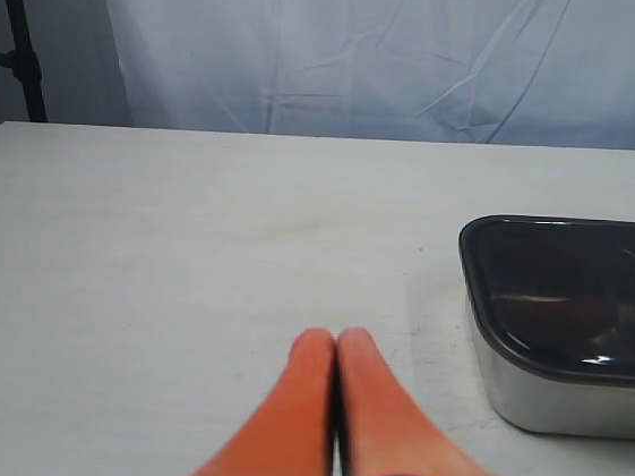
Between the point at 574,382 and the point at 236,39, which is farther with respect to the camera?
the point at 236,39

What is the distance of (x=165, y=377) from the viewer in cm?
35.8

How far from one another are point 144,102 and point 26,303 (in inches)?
15.48

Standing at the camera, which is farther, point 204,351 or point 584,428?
point 204,351

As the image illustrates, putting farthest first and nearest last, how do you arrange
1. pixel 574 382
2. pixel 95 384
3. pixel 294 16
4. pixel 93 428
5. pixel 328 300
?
pixel 294 16
pixel 328 300
pixel 95 384
pixel 93 428
pixel 574 382

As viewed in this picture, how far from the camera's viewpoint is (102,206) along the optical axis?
53.6 centimetres

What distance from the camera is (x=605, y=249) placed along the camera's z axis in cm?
35.9

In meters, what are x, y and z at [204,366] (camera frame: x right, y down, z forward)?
(-0.073, 0.083, 0.365)

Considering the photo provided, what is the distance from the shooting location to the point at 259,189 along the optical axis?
56.8cm

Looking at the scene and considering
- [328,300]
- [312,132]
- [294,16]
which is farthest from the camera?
[312,132]

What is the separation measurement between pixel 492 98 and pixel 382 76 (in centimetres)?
13.9

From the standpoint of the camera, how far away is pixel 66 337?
38.7cm

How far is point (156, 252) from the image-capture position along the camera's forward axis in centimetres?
47.3

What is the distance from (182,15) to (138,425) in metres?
0.509

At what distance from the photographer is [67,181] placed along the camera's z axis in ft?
1.898

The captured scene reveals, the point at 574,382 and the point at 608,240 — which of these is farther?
the point at 608,240

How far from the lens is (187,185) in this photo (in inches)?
22.67

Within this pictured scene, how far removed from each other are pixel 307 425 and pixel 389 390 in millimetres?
17

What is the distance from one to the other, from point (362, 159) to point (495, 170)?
0.148m

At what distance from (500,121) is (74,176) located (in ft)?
1.643

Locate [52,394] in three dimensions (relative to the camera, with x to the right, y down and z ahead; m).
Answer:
(-0.160, 0.095, 0.346)

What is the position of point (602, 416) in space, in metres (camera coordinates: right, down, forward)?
(0.148, 0.093, 0.292)

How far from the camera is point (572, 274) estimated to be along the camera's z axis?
332 millimetres
